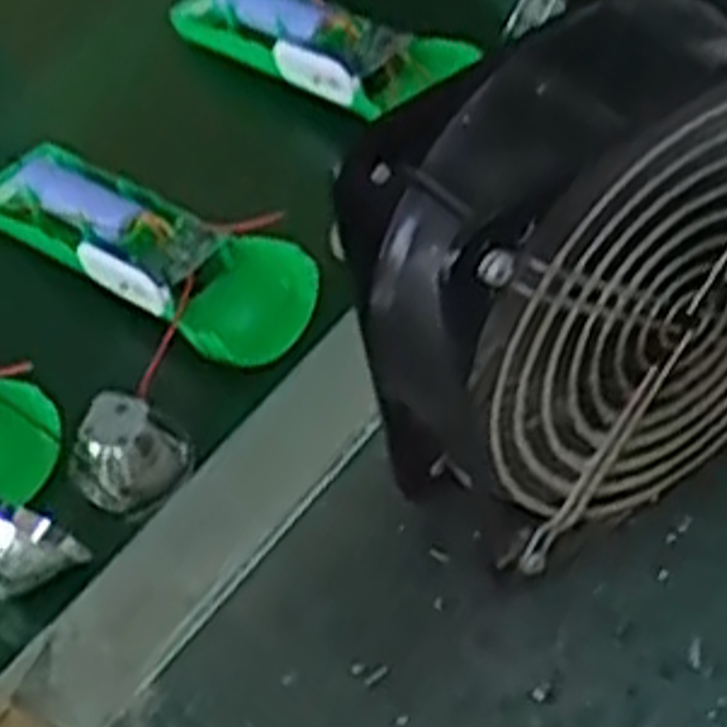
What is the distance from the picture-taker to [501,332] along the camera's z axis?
0.343 meters

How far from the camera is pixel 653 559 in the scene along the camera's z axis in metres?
0.423

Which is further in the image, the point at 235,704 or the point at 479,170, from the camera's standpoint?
the point at 235,704

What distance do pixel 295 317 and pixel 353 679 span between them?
0.131 metres

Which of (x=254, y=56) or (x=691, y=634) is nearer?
(x=691, y=634)

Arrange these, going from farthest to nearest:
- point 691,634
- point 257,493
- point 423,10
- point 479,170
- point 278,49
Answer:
1. point 423,10
2. point 278,49
3. point 257,493
4. point 691,634
5. point 479,170

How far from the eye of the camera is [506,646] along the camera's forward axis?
414 mm

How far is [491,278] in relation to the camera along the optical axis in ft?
1.069

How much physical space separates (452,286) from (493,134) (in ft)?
0.124

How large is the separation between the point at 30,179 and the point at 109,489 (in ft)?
0.403

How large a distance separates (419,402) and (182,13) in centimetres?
23.8

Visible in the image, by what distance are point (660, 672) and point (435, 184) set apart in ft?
0.505

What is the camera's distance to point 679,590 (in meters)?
0.416

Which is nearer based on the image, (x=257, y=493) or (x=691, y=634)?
(x=691, y=634)

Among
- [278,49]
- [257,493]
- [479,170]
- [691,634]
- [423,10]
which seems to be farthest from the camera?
[423,10]

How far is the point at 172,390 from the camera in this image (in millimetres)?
525

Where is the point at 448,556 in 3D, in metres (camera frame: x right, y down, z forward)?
(0.025, 0.058, 0.435)

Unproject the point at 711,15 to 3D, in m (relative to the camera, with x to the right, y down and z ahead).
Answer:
(0.080, -0.080, 0.343)

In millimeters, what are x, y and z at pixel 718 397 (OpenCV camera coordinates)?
(101, 10, 413)

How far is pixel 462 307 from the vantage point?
33.4 cm

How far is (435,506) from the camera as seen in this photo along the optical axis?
17.25 inches

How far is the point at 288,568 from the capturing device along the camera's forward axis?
44.4 cm

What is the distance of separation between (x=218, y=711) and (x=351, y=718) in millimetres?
39
